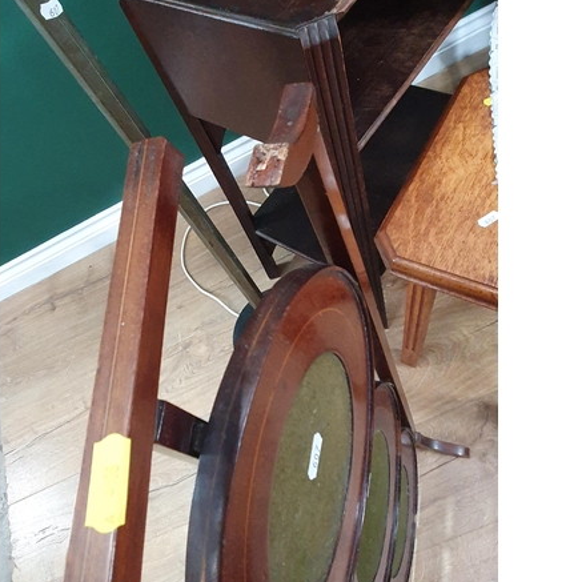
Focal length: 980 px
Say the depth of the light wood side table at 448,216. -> 159cm
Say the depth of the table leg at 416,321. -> 187cm
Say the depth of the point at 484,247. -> 155cm
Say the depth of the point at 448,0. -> 181cm
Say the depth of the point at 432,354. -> 203cm
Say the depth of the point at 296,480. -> 109cm
